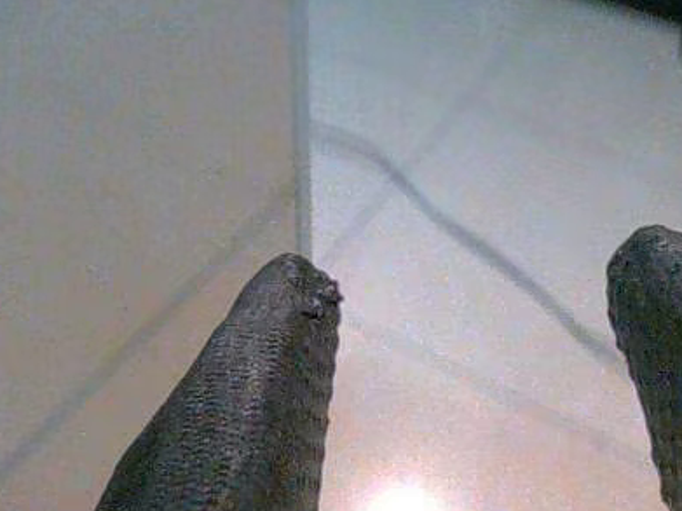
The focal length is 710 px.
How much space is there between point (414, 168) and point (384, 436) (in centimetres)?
44.5

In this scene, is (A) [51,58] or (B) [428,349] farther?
(B) [428,349]

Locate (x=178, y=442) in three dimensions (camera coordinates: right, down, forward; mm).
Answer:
(-14, 17, 66)

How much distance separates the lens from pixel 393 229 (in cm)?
103.7

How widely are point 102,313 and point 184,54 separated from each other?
0.519 feet

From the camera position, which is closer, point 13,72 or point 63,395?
point 13,72

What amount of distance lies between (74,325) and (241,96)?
0.17 m

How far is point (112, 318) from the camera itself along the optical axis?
0.46 m

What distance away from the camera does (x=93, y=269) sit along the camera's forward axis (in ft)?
1.37

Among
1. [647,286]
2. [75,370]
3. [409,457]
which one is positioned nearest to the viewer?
[647,286]

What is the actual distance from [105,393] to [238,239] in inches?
5.50

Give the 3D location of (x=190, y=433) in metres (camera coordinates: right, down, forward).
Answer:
(-0.013, 0.016, 0.067)

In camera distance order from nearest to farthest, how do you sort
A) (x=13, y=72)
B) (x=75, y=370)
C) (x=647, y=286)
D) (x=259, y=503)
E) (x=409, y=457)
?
(x=259, y=503)
(x=647, y=286)
(x=13, y=72)
(x=75, y=370)
(x=409, y=457)

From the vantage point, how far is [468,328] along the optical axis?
3.064ft

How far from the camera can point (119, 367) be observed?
485 millimetres

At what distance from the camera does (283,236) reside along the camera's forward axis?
2.011ft

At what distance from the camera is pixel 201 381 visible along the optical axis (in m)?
0.07

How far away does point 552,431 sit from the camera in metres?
0.85

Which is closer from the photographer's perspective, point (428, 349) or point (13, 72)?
point (13, 72)

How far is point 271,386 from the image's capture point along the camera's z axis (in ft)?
0.23

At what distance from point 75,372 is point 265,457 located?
410mm

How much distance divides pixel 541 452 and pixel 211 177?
1.825 feet

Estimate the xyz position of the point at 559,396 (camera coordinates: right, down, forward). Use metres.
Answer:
(0.271, 0.177, 0.875)
